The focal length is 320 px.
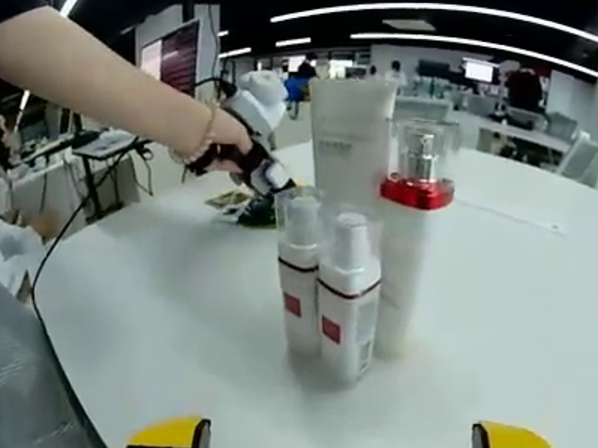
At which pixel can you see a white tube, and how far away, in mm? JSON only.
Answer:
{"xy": [351, 152], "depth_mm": 194}

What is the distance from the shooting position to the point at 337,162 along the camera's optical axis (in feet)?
0.661

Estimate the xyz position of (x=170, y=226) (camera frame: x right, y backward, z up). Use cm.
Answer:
(-19.7, -45.7, 0.1)

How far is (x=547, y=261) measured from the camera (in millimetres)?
322

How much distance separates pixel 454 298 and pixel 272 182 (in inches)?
9.62

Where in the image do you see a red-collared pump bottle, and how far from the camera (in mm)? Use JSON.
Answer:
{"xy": [412, 256], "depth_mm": 175}

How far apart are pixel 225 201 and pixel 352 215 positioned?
40.4 cm

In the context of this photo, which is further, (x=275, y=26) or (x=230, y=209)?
(x=275, y=26)

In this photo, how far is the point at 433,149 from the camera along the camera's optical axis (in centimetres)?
15.9

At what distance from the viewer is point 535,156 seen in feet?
8.282

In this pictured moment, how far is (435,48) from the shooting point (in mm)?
4364

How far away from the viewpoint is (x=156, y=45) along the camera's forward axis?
71.9 cm

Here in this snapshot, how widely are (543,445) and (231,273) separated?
0.312 metres

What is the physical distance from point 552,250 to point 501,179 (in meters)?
0.379

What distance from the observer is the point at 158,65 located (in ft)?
2.397

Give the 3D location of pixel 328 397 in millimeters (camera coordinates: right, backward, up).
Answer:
(18, -185, -114)

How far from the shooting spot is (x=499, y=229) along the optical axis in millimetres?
403

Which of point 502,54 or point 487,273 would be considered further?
point 502,54

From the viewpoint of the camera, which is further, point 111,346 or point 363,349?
point 111,346
